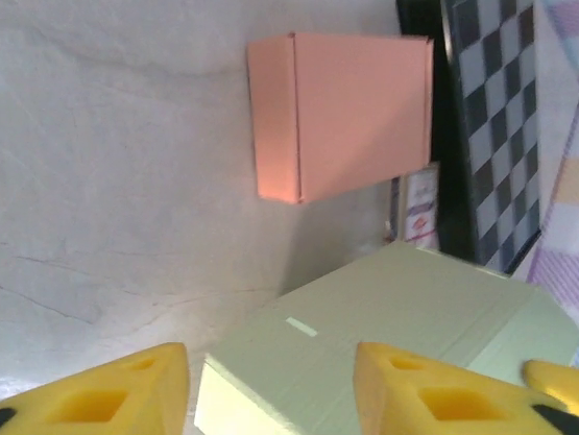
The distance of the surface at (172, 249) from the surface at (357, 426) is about 14.5 cm.
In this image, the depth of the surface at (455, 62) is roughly 35.4 cm.
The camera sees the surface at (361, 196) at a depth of 36.7 cm.
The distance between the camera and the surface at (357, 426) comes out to 17.0 cm.
